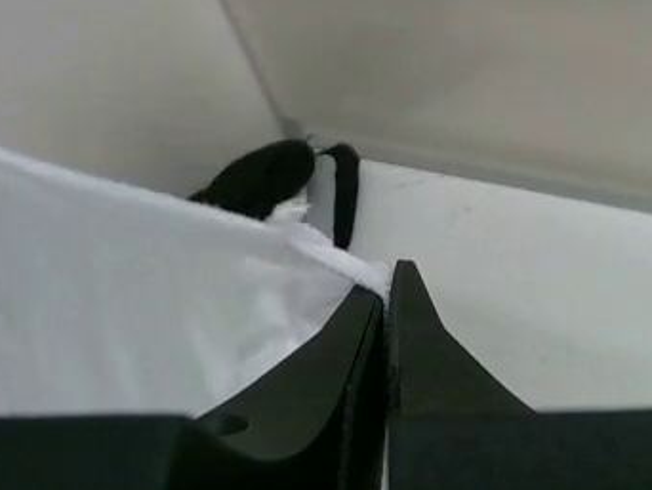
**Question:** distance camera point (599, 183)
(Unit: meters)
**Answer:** I'd say 0.792 meters.

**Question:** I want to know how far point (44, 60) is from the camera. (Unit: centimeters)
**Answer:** About 82.5 centimeters from the camera.

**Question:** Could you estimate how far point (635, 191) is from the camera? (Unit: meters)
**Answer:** That's 0.766 meters.

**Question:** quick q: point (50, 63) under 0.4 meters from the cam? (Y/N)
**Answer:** N

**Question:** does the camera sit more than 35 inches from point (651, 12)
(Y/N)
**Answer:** N

